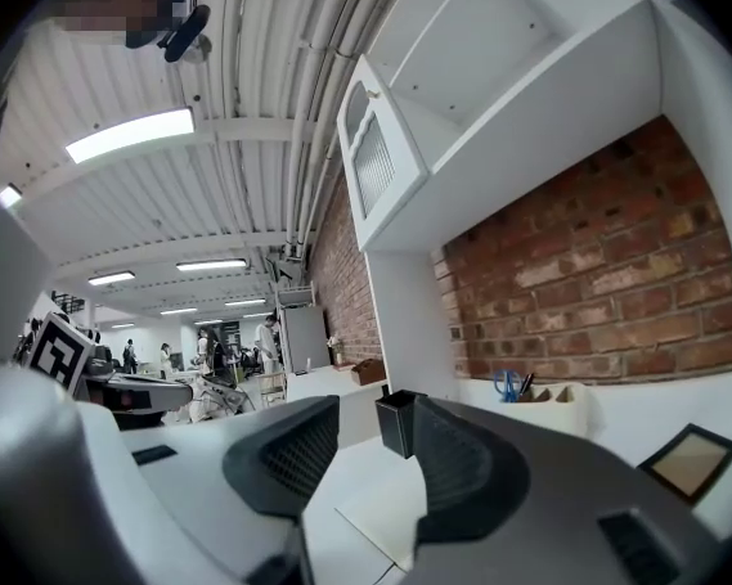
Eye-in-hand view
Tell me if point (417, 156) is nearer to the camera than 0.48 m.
Yes

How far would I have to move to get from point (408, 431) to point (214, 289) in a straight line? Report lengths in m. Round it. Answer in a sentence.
The Euclidean distance from point (408, 431) to point (214, 289) measures 4.8 m.

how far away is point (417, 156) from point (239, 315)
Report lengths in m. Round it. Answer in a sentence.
The vector from point (239, 315) to point (417, 156) has a length of 4.8 m.

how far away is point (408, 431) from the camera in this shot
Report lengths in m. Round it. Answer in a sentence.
Measured from the camera, point (408, 431) is 0.3 m away.

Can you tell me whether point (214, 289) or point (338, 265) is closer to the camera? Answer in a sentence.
Between point (214, 289) and point (338, 265), the one that comes first in depth is point (338, 265).

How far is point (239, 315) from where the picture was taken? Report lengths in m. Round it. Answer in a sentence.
From the lens, point (239, 315) is about 4.0 m away.

